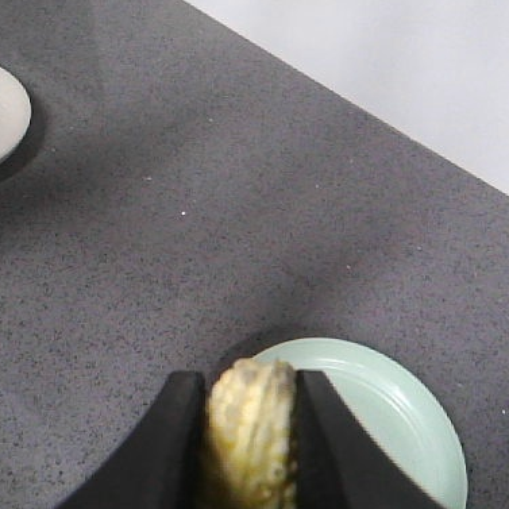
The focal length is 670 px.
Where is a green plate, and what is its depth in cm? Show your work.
Position in the image: (392, 404)
Opposite edges: (299, 339), (465, 470)
Size in the image = sqrt((465 - 299)^2 + (470 - 339)^2) = 211 px
Real size ≈ 15.9 cm
Depth = focal length * real size / size in the image = 670 * 15.9 / 211 = 50.5 cm
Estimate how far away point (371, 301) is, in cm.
62.2
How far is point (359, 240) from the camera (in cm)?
66.9
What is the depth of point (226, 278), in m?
0.615
